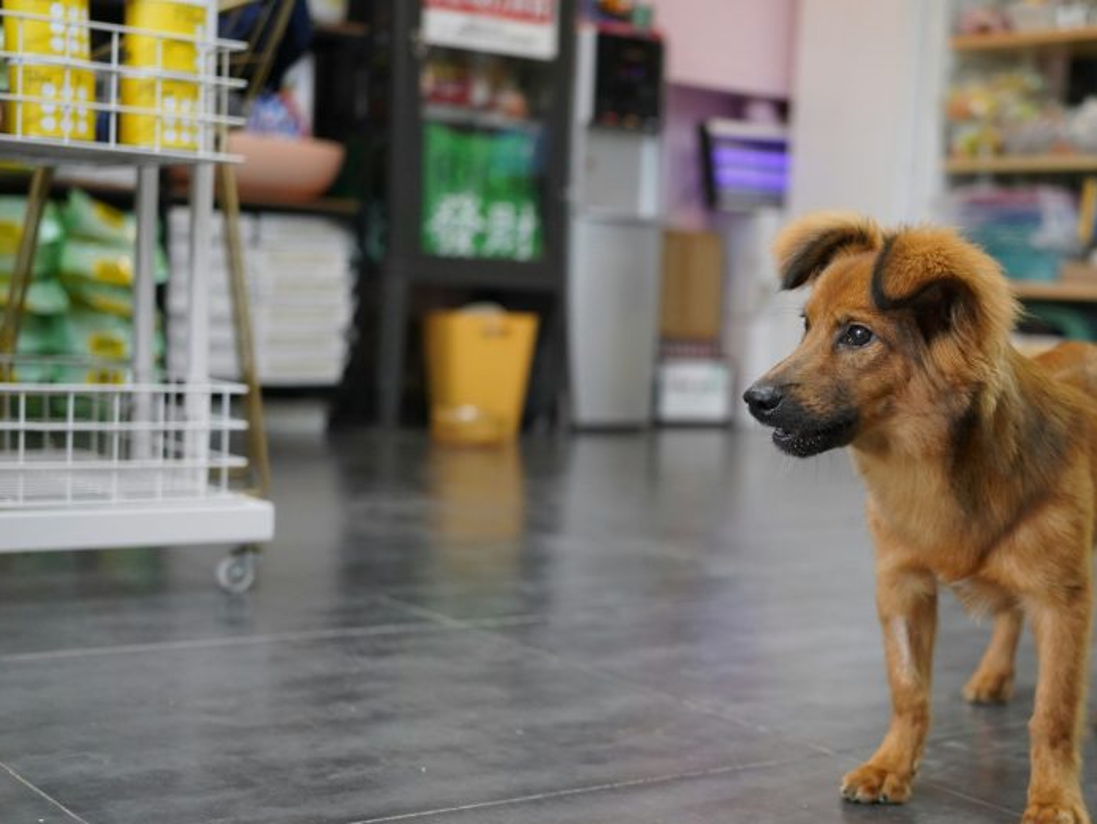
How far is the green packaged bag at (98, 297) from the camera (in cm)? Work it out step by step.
Edges: (65, 289), (134, 297)
True size ≈ 19.4 cm
Apparent size = √((134 - 65)² + (297 - 289)²) = 69 px
Focal length ≈ 1660 px
Depth = focal length × true size / apparent size = 1660 × 19.4 / 69 = 466.7 cm
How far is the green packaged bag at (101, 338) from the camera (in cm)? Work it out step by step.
Edges: (62, 329), (132, 339)
True size ≈ 19.8 cm
Apparent size = √((132 - 62)² + (339 - 329)²) = 71 px
Depth = focal length × true size / apparent size = 1660 × 19.8 / 71 = 462.9 cm
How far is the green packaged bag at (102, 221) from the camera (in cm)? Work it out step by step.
Edges: (60, 209), (135, 228)
True size ≈ 22.0 cm
Apparent size = √((135 - 60)² + (228 - 209)²) = 77 px
Depth = focal length × true size / apparent size = 1660 × 22.0 / 77 = 474.3 cm
